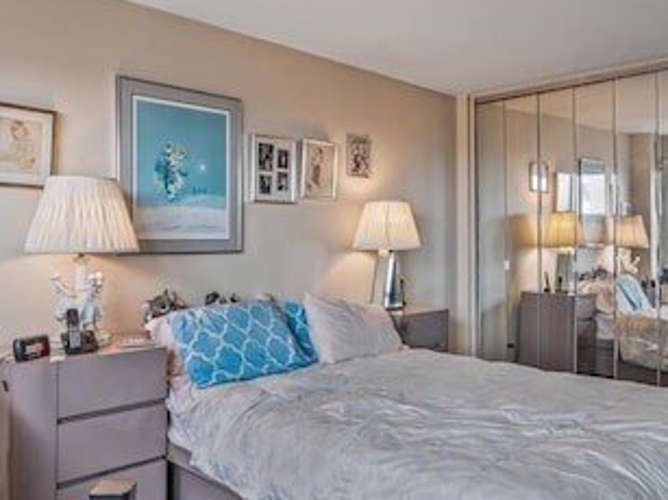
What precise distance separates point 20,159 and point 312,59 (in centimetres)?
205

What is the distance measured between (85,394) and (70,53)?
166cm

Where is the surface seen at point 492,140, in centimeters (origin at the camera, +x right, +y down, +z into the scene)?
(139, -97, 530)

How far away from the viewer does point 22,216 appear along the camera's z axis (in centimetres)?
287

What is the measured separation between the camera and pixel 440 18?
3441mm

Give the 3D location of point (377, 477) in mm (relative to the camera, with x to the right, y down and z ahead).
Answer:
(135, 697, 1902)

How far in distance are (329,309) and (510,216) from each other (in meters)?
2.44

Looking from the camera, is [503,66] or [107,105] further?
[503,66]

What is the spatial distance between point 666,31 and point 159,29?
2967mm

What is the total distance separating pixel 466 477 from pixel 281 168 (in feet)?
8.46

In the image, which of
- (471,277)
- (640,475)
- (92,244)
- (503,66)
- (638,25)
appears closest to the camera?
(640,475)

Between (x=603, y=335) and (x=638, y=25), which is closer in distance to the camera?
(x=638, y=25)

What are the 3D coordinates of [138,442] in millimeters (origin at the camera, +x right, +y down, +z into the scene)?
(-863, 846, 2744)

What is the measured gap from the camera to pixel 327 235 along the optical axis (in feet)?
14.0

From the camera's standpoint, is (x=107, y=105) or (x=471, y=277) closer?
(x=107, y=105)

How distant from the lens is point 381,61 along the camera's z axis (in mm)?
4314

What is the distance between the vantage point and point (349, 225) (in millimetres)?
4433

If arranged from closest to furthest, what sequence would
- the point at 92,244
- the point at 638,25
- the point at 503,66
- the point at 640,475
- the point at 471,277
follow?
the point at 640,475, the point at 92,244, the point at 638,25, the point at 503,66, the point at 471,277

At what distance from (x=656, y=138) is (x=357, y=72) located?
2153 mm

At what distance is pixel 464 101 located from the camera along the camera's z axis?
5.33 m

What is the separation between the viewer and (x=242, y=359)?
9.53 ft

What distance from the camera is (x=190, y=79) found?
349 centimetres

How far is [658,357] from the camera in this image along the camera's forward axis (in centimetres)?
433
